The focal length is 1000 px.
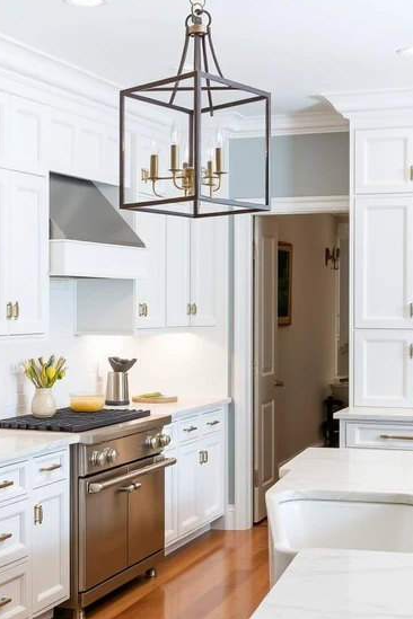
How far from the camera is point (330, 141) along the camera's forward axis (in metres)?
6.30

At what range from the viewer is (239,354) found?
654cm

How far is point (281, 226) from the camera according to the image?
818cm

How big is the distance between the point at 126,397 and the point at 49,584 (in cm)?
163

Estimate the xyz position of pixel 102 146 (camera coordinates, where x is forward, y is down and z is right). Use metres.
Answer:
(5.50, -0.89, -0.57)

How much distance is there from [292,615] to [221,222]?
15.8 ft

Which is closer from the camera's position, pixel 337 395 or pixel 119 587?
pixel 119 587

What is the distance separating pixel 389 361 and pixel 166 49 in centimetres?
220

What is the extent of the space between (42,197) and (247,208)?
2.53 metres

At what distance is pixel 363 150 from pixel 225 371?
66.8 inches

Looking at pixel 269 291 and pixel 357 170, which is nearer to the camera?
pixel 357 170

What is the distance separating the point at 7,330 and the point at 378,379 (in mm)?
2279

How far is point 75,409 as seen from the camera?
5352mm

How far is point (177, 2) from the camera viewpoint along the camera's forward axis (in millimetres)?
4052

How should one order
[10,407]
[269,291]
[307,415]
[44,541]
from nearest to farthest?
[44,541] < [10,407] < [269,291] < [307,415]

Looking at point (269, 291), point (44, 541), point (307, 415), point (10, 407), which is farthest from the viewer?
point (307, 415)

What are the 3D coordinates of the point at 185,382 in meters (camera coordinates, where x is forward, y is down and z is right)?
(6.62, 0.49, -0.14)

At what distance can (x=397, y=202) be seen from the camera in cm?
575

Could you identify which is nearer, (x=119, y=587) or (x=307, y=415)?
(x=119, y=587)

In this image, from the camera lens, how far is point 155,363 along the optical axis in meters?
6.66

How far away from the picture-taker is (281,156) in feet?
21.0

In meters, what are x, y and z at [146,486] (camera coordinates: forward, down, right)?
(5.20, 0.93, -0.32)

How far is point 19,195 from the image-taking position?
184 inches
